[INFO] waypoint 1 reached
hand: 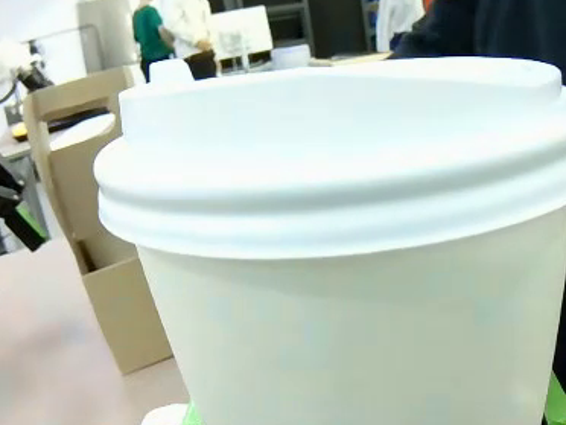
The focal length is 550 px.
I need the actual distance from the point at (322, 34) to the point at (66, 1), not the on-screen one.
Looks like 9.9 ft.
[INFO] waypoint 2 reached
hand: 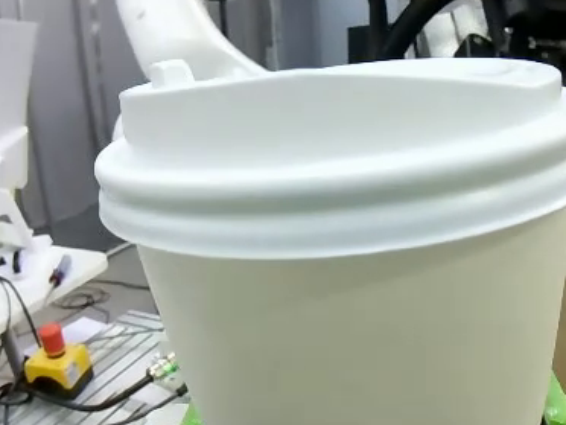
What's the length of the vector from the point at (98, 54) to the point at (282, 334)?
It's about 12.3 ft.
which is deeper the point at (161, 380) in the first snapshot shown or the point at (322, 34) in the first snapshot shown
The point at (322, 34) in the first snapshot shown lies farther out.
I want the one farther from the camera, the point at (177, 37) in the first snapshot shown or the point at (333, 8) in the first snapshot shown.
The point at (333, 8) in the first snapshot shown is deeper.
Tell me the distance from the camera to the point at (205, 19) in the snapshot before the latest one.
It's roughly 13.2 ft from the lens.
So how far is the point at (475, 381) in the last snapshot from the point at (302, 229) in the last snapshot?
Just about 0.1 ft.
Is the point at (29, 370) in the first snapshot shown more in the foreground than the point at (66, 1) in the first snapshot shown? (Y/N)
Y.
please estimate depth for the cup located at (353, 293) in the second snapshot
Depth: 0.2 ft.
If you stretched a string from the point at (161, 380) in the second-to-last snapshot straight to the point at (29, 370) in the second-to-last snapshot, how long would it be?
Roughly 0.5 ft.
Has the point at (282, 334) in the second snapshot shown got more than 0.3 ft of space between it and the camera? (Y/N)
N.
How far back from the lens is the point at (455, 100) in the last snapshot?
Around 0.2 ft.
